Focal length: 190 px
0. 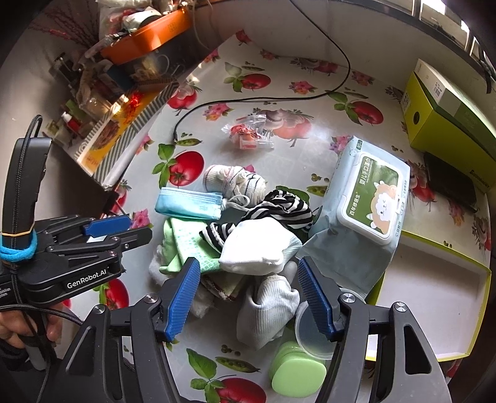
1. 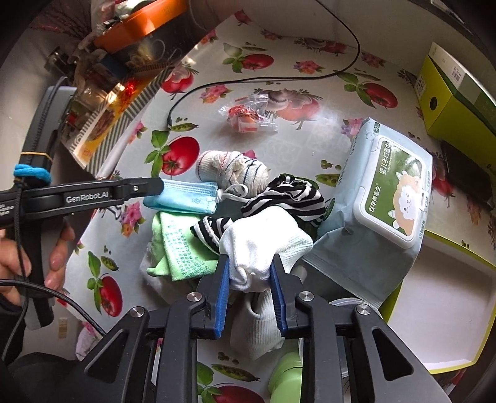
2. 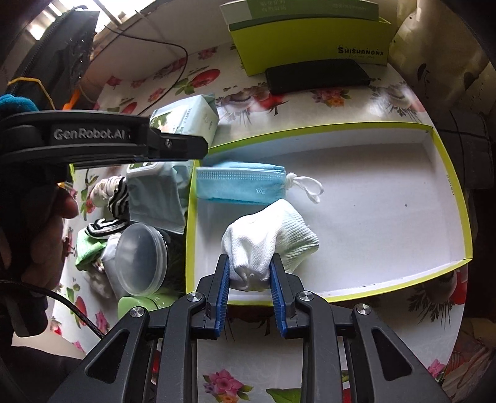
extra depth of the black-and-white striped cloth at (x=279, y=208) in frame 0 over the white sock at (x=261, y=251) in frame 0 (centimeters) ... 5.0
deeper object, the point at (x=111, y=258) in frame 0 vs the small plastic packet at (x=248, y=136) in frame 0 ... small plastic packet at (x=248, y=136) in frame 0
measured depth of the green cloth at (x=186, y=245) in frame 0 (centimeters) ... 19.3
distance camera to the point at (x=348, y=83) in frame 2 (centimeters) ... 20.5
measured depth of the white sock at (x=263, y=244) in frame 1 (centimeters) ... 11.5
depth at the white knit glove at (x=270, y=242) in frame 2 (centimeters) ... 11.5
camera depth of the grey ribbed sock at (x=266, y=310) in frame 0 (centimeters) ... 15.6
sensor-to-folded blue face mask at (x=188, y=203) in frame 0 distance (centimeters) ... 22.4
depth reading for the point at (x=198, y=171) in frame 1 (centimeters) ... 20.4
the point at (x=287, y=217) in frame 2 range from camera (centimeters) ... 13.6
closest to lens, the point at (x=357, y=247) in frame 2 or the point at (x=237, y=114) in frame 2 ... point at (x=357, y=247) in frame 2
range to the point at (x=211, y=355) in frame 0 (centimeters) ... 19.1
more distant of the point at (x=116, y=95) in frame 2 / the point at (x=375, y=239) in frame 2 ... point at (x=116, y=95) in frame 2
